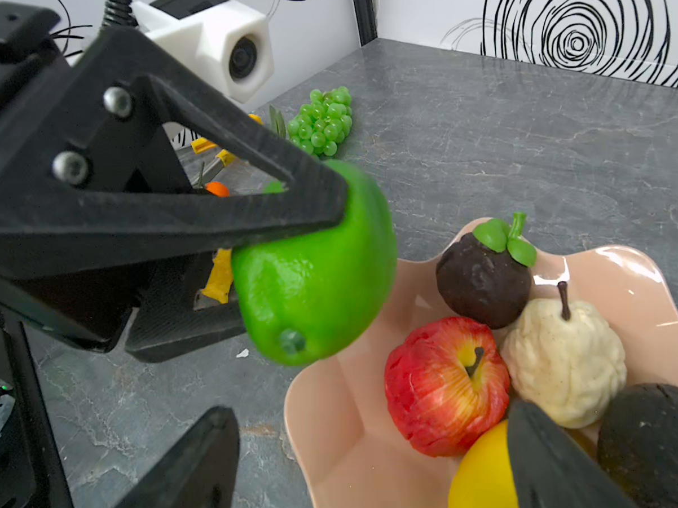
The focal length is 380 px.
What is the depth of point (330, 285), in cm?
10.0
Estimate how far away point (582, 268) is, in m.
0.262
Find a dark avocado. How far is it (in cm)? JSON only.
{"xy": [674, 453], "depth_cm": 15.5}
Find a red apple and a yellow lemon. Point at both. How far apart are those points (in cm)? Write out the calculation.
Red apple: at (445, 378), depth: about 19.6 cm
Yellow lemon: at (482, 500), depth: about 17.3 cm
Gap in the image plane: about 4.4 cm
Depth gap = 19.6 - 17.3 = 2.3 cm
Distance = sqrt(gap in the image plane^2 + depth gap^2) = sqrt(4.4^2 + 2.3^2) = 5.0 cm
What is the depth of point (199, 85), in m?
0.110
